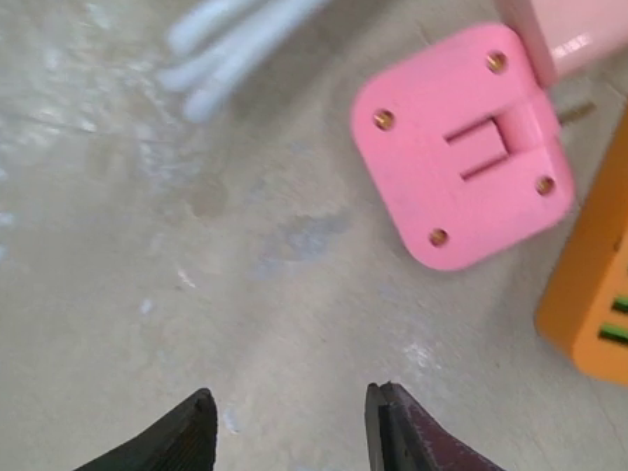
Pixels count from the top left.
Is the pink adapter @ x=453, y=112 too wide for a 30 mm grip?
yes
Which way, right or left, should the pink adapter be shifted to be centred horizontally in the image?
left
